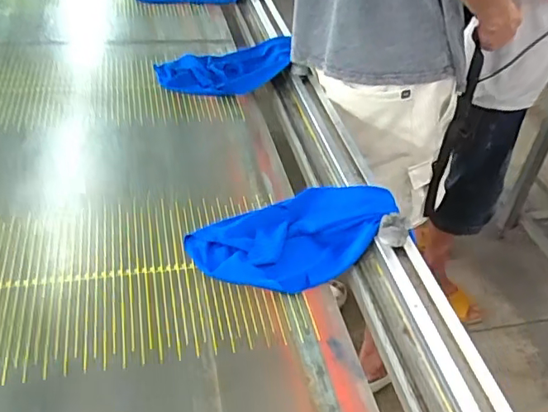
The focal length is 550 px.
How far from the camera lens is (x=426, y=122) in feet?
3.36

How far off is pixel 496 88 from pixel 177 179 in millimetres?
862

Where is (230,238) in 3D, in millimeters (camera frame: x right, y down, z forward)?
(-59, 44, 746)

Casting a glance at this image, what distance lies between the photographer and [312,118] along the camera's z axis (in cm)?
97.6

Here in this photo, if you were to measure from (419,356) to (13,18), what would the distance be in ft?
3.66

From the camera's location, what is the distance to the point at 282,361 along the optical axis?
60.7 centimetres

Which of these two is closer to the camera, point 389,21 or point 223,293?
point 223,293

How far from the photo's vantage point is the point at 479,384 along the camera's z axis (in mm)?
603

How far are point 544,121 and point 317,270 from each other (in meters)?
1.37

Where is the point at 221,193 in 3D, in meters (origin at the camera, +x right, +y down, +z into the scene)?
(-0.080, -0.020, 0.862)

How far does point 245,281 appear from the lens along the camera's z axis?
685 mm

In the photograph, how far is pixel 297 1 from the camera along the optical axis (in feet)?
3.31

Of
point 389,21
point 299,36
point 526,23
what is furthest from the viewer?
point 526,23

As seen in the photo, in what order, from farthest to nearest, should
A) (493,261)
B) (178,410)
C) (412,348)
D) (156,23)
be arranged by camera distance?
(493,261)
(156,23)
(412,348)
(178,410)

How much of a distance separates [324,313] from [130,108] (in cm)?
61.4

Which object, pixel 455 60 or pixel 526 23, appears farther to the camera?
pixel 526 23

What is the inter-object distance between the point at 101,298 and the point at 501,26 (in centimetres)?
75.2

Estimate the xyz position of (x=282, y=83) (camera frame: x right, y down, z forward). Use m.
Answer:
(0.016, -0.239, 1.101)

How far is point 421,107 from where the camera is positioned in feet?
3.29

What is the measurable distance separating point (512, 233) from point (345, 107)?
48.72 inches

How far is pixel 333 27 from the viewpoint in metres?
0.93

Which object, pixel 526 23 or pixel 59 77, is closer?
pixel 59 77

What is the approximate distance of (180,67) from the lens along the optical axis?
1.09m
